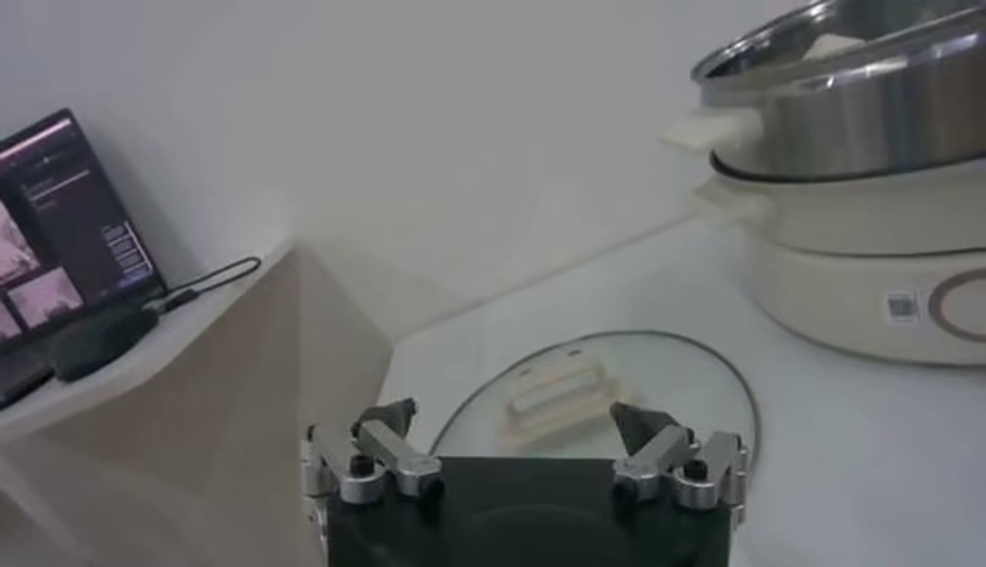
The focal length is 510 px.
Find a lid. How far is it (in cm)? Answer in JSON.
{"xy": [535, 413], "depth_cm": 40.3}
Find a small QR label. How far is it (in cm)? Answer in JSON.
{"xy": [902, 304], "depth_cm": 31.8}
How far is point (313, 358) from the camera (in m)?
0.759
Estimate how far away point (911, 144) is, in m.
0.270
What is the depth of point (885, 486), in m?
0.287
